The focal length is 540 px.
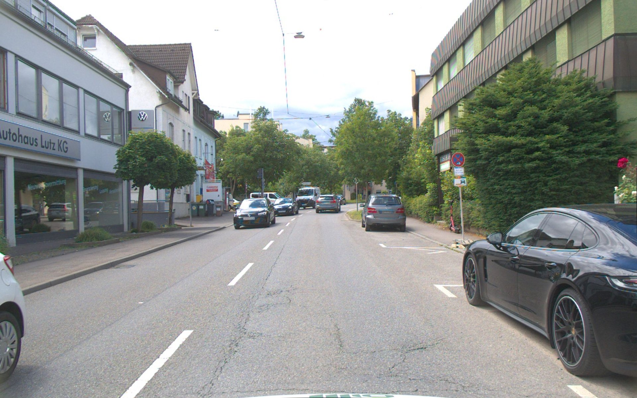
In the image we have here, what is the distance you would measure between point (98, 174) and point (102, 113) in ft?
16.2

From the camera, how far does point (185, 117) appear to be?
41.9 metres

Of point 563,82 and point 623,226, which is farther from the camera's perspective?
point 563,82

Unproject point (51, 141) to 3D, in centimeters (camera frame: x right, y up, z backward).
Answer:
(-1007, 193, -1983)

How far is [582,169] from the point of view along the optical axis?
1441 centimetres

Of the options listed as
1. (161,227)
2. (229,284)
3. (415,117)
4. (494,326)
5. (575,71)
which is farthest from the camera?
(415,117)

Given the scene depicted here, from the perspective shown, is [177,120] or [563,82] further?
[177,120]

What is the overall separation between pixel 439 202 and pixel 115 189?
16.8 m

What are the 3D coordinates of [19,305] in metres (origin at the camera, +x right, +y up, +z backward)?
(-2.75, -0.94, -4.84)

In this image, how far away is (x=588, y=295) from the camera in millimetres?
4471

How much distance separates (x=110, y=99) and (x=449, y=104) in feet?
64.2

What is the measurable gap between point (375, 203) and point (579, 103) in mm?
10291

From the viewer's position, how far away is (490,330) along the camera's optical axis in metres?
6.06

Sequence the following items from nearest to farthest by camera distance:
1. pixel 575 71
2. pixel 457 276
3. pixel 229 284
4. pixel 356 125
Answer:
pixel 229 284 → pixel 457 276 → pixel 575 71 → pixel 356 125

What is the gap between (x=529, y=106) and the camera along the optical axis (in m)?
14.7

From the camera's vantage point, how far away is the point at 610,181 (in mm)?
14867

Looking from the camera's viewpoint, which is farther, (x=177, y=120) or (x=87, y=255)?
(x=177, y=120)

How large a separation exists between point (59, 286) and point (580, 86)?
14.0m

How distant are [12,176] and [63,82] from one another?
5.31m

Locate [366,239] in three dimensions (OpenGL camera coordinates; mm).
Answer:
(1437, -1409, -18146)

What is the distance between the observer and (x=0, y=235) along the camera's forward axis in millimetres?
4674

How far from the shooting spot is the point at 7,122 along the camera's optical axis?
16.9m

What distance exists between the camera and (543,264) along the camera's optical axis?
5452 mm
